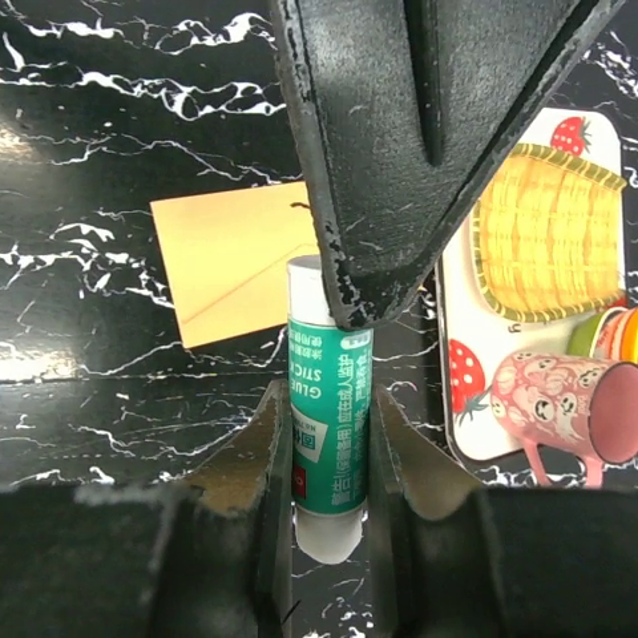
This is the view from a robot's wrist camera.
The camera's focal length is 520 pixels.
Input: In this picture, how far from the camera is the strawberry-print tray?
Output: approx. 51.1 centimeters
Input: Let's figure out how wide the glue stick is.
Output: approx. 1.7 centimeters
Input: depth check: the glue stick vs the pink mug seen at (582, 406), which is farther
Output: the pink mug
